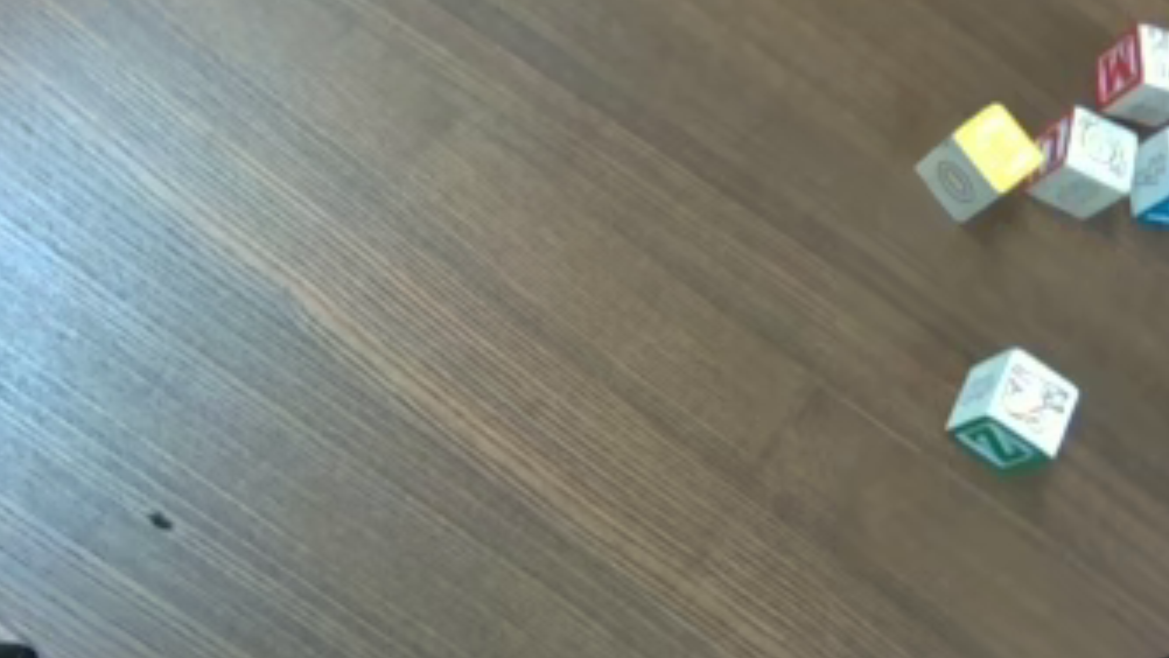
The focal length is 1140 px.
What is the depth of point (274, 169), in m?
0.388
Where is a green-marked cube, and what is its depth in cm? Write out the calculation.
Location: (1020, 400)
Edges: (964, 386), (1061, 434)
Apparent span = sqrt((1061 - 964)^2 + (434 - 386)^2) = 108 px
Real span: about 3.7 cm
Depth = focal length * real span / apparent span = 1140 * 3.7 / 108 = 39.1 cm
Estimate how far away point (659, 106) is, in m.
0.439
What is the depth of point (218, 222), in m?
0.376
